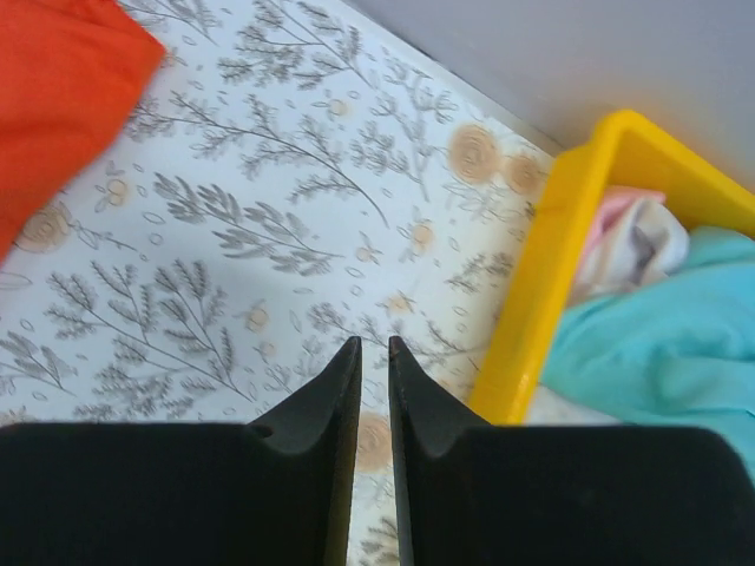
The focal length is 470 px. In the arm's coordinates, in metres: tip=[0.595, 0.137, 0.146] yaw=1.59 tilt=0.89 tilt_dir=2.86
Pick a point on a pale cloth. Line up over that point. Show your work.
Pale cloth: at (637, 241)
Spot straight below the gripper: (298, 313)
Offset right in the picture ≈ 0.221 m
Offset up in the picture ≈ 0.047 m
Picture right, in the arm's axes = (cos(yaw), sin(yaw)) = (cos(1.59), sin(1.59)) = (-0.019, 1.000)
Picture up, in the arm's axes = (-sin(yaw), cos(yaw)) = (-1.000, -0.019)
Move = offset right × picture right + offset up × picture up = 0.221 × (-0.019, 1.000) + 0.047 × (-1.000, -0.019) = (-0.051, 0.220) m
Target = tip + move = (0.595, 0.137) + (-0.051, 0.220) = (0.544, 0.357) m
Distance to move = √((-0.051)² + 0.220²) = 0.226 m
Lined up before the move (within 0.02 m)? 0.226 ≥ 0.02, so no
